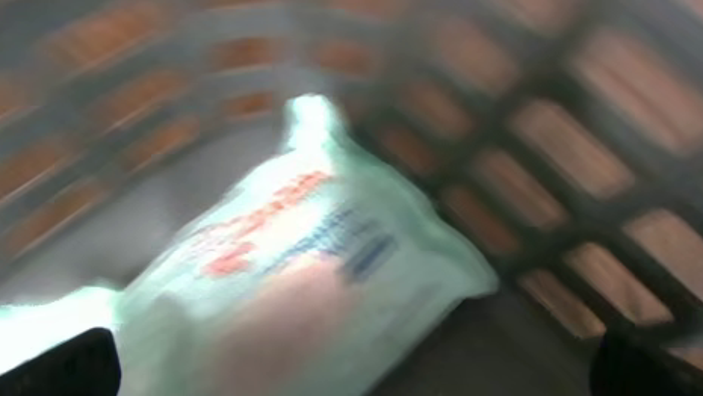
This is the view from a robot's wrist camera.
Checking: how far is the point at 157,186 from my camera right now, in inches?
5.9 inches

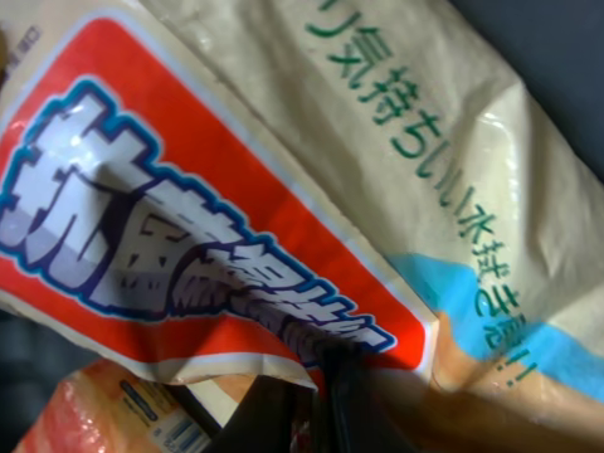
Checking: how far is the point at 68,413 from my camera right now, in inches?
4.2 inches

